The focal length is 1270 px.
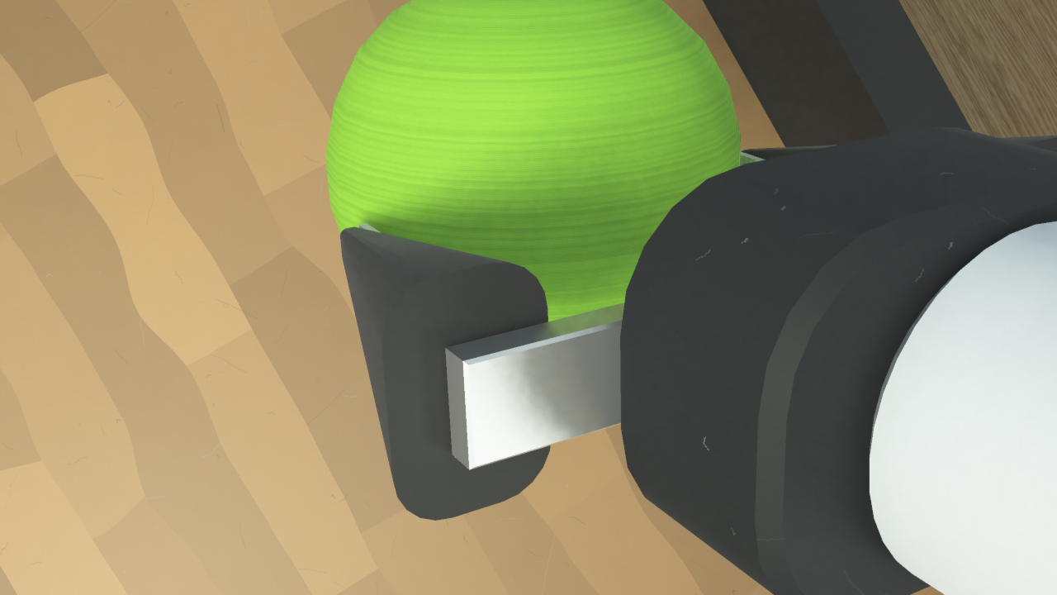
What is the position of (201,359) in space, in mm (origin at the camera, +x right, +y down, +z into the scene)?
(-122, 23, 472)

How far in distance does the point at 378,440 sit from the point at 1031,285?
356mm

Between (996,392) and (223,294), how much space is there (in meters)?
0.38

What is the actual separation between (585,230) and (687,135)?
2.6 centimetres

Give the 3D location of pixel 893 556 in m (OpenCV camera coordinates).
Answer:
(0.046, 0.033, 0.159)

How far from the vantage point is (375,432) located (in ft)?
1.55

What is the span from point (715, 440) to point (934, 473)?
26mm

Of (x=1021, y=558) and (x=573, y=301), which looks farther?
(x=573, y=301)

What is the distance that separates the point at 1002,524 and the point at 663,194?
0.335 ft

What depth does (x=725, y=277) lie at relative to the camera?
0.494 ft

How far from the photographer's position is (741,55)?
1.507 ft

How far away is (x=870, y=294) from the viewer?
0.14m

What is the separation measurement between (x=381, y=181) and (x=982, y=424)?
0.12m

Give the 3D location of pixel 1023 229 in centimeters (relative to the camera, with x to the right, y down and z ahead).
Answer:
(5.8, -0.8, 14.8)

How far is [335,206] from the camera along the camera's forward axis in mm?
242

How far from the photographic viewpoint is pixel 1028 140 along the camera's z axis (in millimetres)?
211

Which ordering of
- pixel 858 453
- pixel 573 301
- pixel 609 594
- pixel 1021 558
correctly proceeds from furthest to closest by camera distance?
pixel 609 594 > pixel 573 301 > pixel 858 453 > pixel 1021 558

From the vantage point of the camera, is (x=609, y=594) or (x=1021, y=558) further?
(x=609, y=594)

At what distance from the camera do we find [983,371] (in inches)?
5.32

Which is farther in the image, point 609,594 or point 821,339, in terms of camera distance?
point 609,594

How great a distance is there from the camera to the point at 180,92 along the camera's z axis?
1.545 ft

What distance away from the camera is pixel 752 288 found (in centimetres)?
14.6

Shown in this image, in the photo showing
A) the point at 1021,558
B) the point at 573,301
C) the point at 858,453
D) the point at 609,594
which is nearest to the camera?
the point at 1021,558
